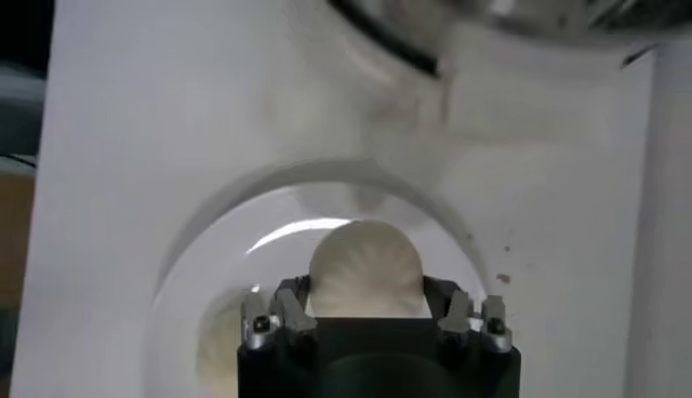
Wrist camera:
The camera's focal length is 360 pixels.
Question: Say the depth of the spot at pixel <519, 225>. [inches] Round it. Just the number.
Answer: 14

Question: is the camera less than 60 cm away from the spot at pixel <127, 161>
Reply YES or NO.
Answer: YES

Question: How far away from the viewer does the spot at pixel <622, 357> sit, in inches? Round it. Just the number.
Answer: 15

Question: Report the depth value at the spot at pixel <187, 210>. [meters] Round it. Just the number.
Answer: 0.33

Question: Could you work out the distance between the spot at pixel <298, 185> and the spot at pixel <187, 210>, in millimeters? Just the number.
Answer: 109

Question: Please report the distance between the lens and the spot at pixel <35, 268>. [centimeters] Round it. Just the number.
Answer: 31

